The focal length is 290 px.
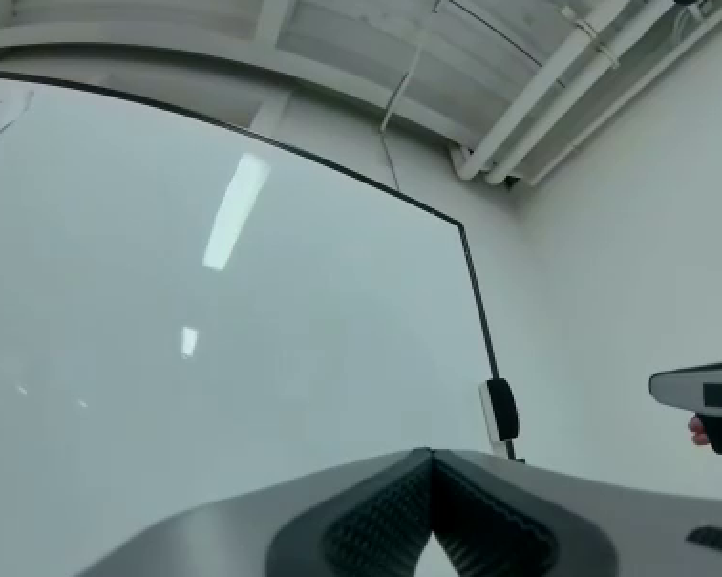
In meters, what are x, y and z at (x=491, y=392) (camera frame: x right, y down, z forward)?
(0.226, 0.185, 0.452)

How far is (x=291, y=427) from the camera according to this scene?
12.50 inches

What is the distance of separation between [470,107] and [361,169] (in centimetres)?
90.6

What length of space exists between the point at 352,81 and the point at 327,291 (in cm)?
132.0

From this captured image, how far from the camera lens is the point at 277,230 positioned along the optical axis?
1.466 feet

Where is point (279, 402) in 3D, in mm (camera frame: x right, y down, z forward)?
(-99, 130, 328)

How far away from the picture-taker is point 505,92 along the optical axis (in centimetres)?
142.0

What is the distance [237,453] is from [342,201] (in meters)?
0.439

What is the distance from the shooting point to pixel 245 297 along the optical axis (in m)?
0.373

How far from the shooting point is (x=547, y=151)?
142.0 cm

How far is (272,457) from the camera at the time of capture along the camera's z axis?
29.2cm

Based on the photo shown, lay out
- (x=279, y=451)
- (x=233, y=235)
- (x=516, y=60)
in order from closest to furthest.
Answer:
(x=279, y=451)
(x=233, y=235)
(x=516, y=60)

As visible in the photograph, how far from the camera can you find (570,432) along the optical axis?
90.9 centimetres

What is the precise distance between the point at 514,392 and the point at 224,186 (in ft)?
3.469

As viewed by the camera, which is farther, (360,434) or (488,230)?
(488,230)

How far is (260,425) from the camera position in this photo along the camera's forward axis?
1.000 ft

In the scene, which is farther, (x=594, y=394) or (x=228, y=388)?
(x=594, y=394)

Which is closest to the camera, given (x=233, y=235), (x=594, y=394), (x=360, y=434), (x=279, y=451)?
(x=279, y=451)

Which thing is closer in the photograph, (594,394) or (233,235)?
(233,235)

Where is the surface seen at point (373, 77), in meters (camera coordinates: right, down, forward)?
(0.017, -1.106, 1.365)

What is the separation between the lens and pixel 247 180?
46.6cm

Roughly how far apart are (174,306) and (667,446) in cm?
152.1

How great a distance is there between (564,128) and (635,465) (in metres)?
1.813
